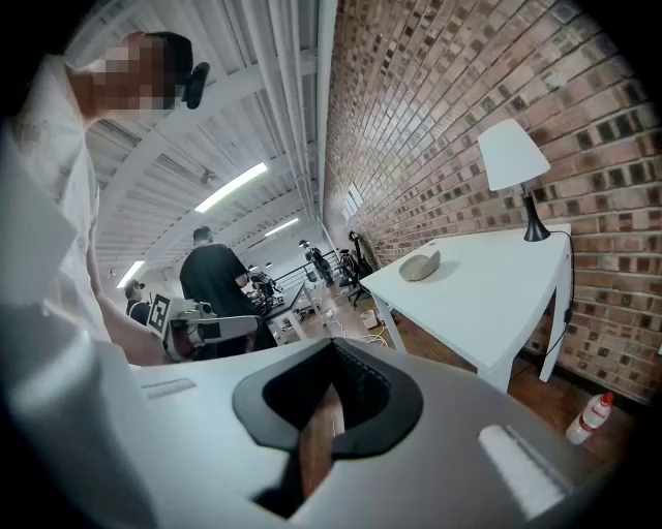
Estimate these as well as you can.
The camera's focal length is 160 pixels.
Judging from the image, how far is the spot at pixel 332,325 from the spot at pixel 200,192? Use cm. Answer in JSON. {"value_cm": 313}
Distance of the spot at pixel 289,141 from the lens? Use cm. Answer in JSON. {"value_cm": 182}
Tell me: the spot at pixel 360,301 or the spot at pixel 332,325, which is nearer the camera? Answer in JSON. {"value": "spot at pixel 332,325"}
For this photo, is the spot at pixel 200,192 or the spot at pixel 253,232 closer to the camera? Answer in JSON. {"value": "spot at pixel 200,192"}
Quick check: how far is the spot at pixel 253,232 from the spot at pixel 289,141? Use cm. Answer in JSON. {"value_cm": 317}
